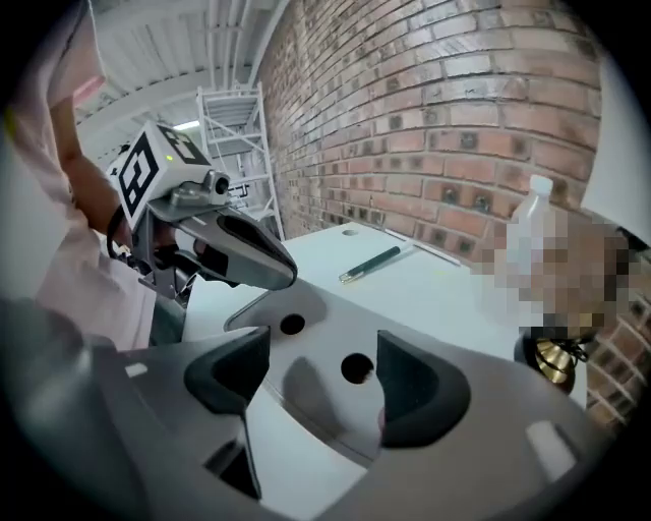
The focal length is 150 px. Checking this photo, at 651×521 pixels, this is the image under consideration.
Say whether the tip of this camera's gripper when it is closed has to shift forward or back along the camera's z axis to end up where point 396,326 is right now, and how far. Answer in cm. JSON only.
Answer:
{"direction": "forward", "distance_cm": 10.1}

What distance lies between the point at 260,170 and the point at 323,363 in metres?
2.094

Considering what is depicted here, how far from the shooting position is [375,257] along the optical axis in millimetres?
330

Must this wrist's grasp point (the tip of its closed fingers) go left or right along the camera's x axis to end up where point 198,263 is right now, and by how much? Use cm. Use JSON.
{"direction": "left", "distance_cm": 8.9}

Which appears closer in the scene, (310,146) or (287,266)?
(287,266)

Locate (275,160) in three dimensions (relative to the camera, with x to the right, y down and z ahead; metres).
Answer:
(-0.480, -0.917, 1.262)

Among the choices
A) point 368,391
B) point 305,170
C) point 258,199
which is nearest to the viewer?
point 368,391

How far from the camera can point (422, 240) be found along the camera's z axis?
397 mm

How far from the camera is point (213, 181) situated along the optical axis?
0.354ft

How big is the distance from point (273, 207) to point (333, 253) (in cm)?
141.5

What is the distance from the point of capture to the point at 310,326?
222mm

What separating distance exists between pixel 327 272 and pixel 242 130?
2.426m

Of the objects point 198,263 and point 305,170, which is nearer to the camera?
point 198,263

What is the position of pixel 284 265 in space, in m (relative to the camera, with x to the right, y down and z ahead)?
(-0.035, 0.006, 0.126)

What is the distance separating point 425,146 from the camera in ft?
0.948

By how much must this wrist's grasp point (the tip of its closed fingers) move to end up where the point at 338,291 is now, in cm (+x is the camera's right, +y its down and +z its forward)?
(3.0, 1.1, 18.1)

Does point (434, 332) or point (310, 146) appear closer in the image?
point (434, 332)

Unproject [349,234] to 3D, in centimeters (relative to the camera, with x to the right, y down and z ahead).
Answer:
(7.9, -7.9, 51.4)

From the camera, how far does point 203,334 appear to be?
200 millimetres

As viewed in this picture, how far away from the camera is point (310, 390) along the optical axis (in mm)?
141

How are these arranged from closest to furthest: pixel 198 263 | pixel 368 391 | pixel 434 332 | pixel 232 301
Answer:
pixel 198 263
pixel 368 391
pixel 434 332
pixel 232 301

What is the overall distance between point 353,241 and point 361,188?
0.226 m

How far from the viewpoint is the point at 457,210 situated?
0.944ft

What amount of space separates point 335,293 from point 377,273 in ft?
0.355

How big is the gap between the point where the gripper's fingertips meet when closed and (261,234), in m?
0.094

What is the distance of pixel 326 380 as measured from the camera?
150 mm

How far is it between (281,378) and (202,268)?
154 millimetres
